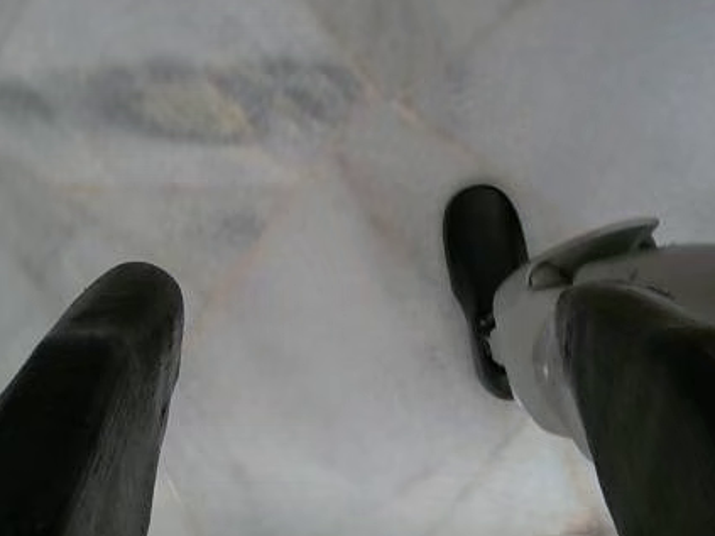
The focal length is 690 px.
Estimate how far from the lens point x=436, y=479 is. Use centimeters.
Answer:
68cm
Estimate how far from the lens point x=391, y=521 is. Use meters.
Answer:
0.69m
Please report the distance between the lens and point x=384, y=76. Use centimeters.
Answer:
62cm
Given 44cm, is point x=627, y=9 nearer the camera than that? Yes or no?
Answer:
no
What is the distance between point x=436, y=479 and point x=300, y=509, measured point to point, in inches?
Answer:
6in
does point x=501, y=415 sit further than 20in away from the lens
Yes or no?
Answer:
yes
